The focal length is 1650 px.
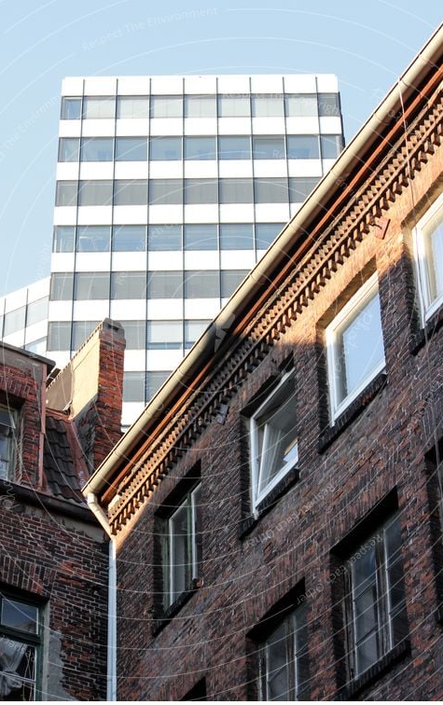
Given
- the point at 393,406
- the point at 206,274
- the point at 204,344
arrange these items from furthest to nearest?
the point at 206,274
the point at 204,344
the point at 393,406

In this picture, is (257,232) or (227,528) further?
(257,232)

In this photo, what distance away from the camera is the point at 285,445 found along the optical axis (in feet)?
74.2

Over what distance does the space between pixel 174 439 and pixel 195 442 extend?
597mm

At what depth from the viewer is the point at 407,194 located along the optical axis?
21.1m

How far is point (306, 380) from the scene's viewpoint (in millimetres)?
22108

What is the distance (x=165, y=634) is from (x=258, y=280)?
5.27 m

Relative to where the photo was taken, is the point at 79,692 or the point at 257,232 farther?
the point at 257,232

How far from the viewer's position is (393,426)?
767 inches

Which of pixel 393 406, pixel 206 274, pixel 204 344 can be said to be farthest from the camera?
pixel 206 274

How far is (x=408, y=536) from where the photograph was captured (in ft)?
60.4

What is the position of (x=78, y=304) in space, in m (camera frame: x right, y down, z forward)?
(-6.62, -2.23, 76.45)

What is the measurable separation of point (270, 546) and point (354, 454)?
6.79 feet

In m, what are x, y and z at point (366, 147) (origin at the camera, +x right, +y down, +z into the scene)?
(1.89, -2.66, 21.35)

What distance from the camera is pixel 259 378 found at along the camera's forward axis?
23499 millimetres

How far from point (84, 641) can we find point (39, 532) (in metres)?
1.82

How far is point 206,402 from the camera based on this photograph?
81.0 ft

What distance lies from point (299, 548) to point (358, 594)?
1373mm

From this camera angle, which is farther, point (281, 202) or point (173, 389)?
point (281, 202)

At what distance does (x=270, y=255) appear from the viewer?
2311 cm

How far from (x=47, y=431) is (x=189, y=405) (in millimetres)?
4023

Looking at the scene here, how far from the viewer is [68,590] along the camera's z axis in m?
25.4

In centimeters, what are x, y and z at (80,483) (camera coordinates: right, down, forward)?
(-235, 218, 2746)
